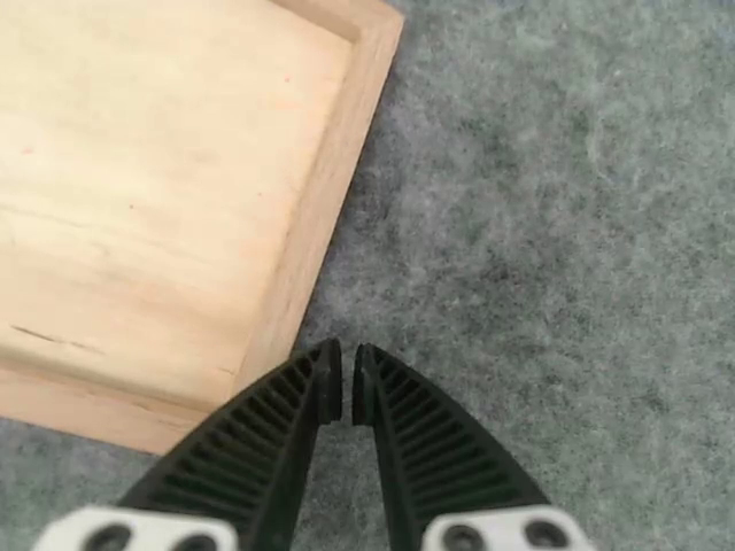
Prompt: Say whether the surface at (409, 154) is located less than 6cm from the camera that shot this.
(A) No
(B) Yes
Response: A

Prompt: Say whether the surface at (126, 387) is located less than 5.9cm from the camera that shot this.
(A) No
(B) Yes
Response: A

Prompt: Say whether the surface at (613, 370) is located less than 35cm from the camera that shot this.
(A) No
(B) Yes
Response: B

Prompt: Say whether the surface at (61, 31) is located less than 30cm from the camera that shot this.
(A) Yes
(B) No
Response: A

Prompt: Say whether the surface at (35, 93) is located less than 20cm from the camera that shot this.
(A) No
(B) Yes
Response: B

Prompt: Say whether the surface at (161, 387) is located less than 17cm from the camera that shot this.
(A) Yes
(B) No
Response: A

